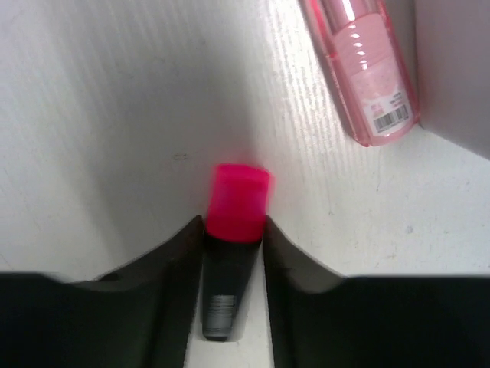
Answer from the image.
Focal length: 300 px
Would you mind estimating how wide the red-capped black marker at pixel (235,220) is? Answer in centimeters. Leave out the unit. 2.4
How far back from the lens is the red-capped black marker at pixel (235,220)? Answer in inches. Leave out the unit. 5.1
